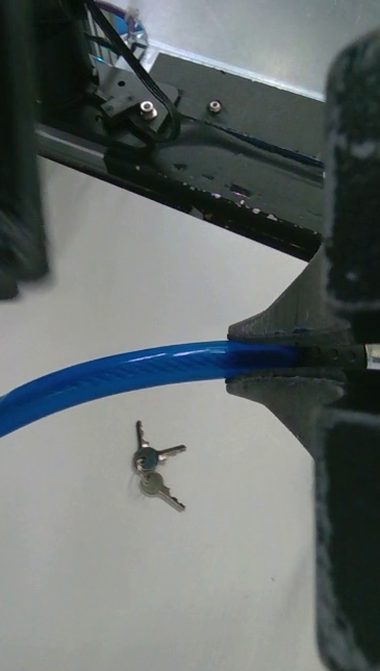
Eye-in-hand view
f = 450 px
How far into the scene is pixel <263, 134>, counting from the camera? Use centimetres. 36.1
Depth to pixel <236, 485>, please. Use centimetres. 27.6
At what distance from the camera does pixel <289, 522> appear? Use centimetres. 26.8
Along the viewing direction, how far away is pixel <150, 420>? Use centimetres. 29.0
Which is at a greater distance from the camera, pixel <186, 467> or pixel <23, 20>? pixel <186, 467>
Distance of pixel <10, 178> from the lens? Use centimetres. 7.6
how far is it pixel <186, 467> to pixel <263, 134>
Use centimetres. 26.3
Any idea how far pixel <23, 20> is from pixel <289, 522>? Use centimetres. 26.9
